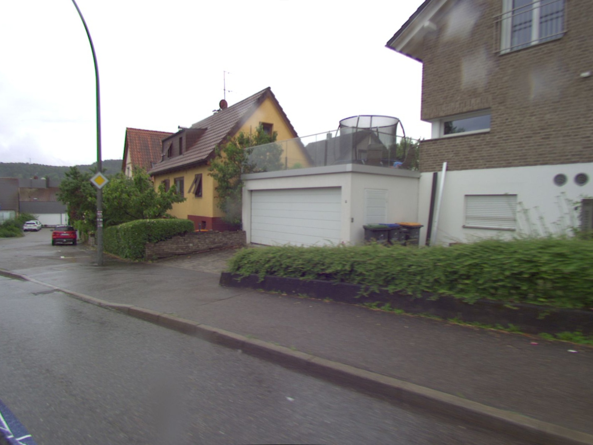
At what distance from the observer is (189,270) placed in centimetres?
1046

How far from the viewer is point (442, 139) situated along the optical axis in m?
11.9

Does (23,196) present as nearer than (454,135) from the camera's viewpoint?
No

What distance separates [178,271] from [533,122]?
10363mm

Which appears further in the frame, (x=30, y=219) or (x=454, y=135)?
(x=30, y=219)

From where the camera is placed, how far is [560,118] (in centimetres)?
950

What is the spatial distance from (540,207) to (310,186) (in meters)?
6.30

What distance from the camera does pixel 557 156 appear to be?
376 inches

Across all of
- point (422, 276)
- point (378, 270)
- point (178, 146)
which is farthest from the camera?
point (178, 146)

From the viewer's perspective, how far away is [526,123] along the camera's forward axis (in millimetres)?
10074

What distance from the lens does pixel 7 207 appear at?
60.1 m

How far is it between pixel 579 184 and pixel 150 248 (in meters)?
12.4

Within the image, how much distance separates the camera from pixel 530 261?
4550 millimetres

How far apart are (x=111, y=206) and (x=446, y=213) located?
12.6 meters

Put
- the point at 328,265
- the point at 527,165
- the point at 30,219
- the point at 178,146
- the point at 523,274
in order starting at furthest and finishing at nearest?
the point at 30,219 > the point at 178,146 > the point at 527,165 > the point at 328,265 > the point at 523,274

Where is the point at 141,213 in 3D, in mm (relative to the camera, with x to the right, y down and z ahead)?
(-6699, -374, 15805)

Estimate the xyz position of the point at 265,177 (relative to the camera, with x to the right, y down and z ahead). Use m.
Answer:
(-1.16, -1.64, 13.64)

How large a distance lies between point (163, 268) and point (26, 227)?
5635cm

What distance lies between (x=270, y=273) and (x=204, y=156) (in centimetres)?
1070

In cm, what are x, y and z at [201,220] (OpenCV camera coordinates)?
(-453, -8, 1742)

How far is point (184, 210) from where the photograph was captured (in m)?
19.6

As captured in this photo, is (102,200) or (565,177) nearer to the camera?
(565,177)

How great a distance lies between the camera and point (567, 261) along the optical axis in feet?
14.2
